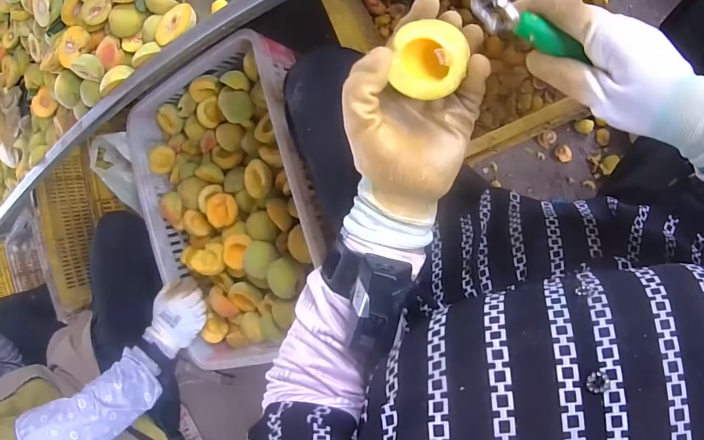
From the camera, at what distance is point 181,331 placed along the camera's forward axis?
0.724m

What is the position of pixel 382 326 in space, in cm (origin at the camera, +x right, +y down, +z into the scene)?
(1.9, 6.9, 26.9)

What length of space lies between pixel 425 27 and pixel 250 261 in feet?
1.743

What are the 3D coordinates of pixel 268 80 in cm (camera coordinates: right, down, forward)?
(-13.2, -21.2, 61.6)

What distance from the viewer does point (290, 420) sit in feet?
0.862

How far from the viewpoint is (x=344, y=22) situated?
579 mm

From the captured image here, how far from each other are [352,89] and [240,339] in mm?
637

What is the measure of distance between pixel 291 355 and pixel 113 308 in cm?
59.4

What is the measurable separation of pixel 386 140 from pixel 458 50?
7.8 centimetres

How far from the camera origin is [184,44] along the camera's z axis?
0.473m

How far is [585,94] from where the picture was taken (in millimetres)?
216

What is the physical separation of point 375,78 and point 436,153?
70 millimetres

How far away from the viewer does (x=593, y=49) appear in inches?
8.04

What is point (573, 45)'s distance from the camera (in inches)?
8.49

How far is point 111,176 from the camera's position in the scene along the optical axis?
84.0 cm

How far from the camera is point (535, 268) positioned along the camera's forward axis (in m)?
0.295

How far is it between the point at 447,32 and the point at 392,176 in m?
0.106

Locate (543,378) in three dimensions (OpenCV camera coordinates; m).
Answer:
(0.091, 0.078, 0.179)
